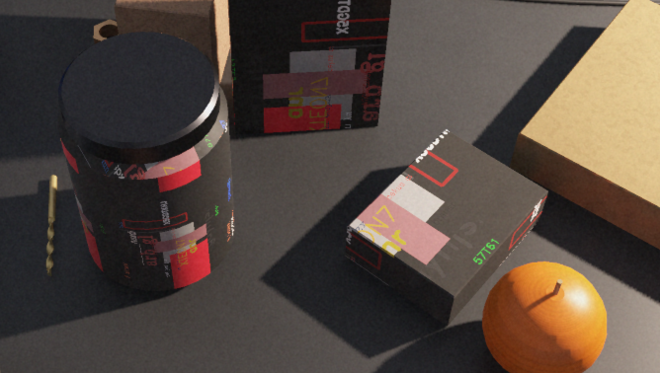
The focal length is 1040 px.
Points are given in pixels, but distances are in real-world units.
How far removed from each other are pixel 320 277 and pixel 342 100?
4.34 inches

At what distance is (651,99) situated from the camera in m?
0.608

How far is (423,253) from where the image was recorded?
53.8 cm

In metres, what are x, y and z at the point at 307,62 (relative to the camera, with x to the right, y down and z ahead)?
(-0.012, -0.069, 0.578)

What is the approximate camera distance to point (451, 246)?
1.777 ft

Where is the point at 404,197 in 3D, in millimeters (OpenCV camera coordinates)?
(40, 6, 560)

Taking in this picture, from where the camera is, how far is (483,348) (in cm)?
53.8

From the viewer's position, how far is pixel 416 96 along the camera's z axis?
2.119 ft

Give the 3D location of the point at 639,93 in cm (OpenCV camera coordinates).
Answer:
(18.2, -5.5, 61.1)

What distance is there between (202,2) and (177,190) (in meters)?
0.149

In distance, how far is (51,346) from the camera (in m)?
0.530

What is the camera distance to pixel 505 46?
2.216 feet

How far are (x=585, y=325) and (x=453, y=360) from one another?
0.075 m

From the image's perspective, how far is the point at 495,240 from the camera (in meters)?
0.545

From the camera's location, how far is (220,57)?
63.6 centimetres
